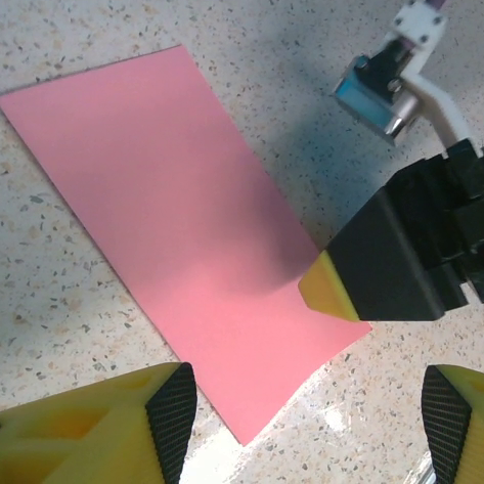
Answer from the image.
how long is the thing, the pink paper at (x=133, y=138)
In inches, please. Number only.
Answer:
7.8
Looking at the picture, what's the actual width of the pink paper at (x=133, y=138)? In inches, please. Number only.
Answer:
3.9
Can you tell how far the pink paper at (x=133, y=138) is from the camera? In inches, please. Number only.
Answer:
8.0
